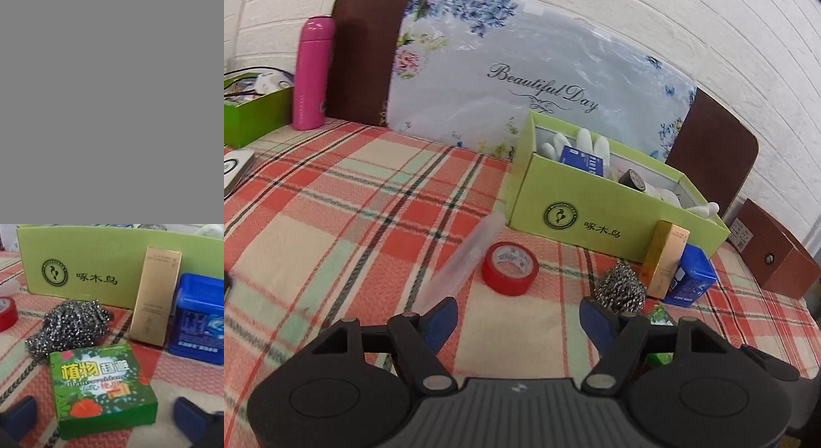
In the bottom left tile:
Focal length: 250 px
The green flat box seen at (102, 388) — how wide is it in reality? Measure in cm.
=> 5.8 cm
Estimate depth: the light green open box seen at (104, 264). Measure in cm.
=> 24.3 cm
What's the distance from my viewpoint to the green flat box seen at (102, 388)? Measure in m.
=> 0.150 m
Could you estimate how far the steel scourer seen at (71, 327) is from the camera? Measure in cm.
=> 18.9 cm
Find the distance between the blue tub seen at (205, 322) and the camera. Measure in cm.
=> 17.6 cm
